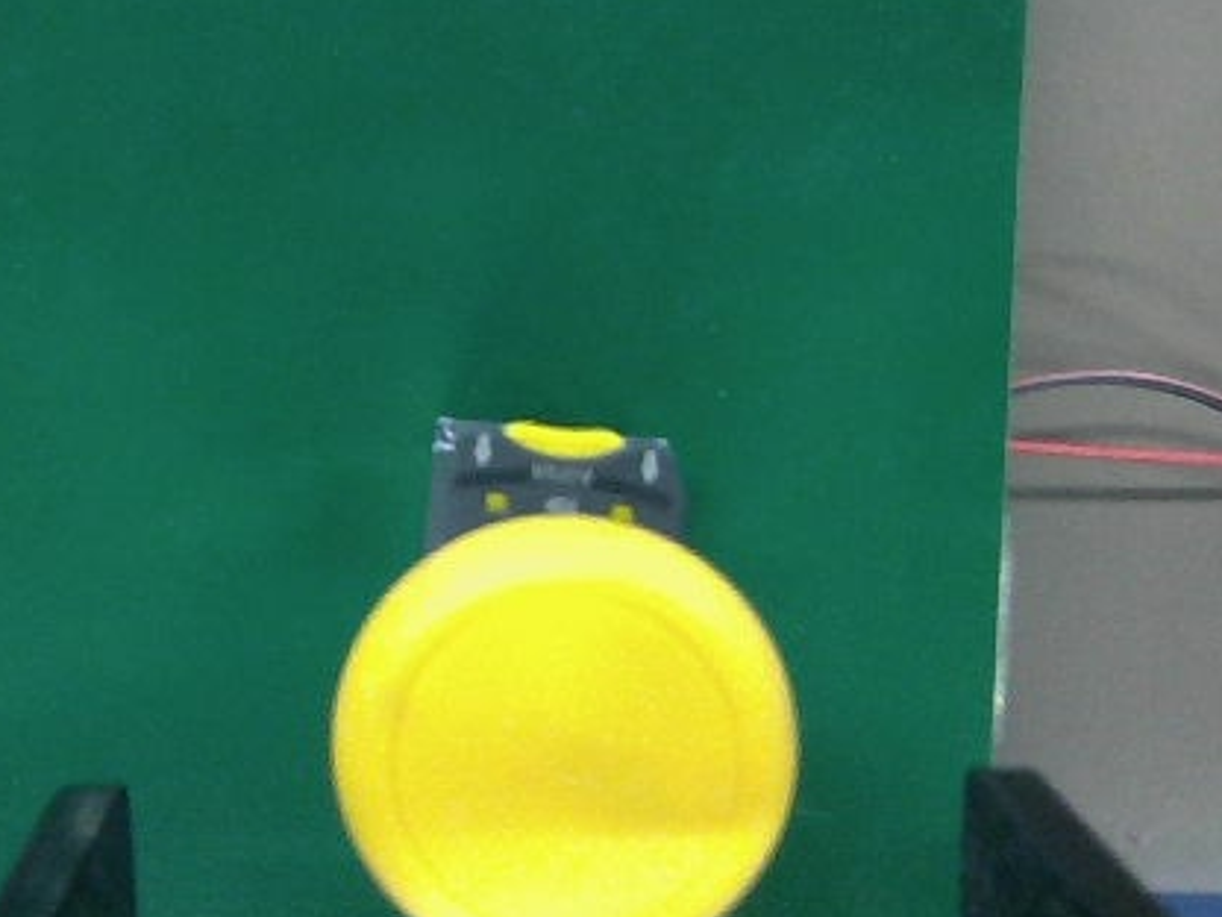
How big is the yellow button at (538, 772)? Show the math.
Actual size ≈ 4.8 cm
Endpoints: (401, 910), (727, 584)
Size in the image = √((727 - 401)² + (910 - 584)²) = 461 px
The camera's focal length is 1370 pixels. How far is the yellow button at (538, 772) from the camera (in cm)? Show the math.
Distance from the camera = focal length × actual size / size in the image = 1370 × 4.8 / 461 = 14.3 cm
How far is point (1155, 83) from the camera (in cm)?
24.6
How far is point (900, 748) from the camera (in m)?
0.182
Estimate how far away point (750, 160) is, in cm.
17.6
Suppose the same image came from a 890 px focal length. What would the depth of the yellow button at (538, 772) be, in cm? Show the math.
Distance from the camera = focal length × actual size / size in the image = 890 × 4.8 / 461 = 9.3 cm
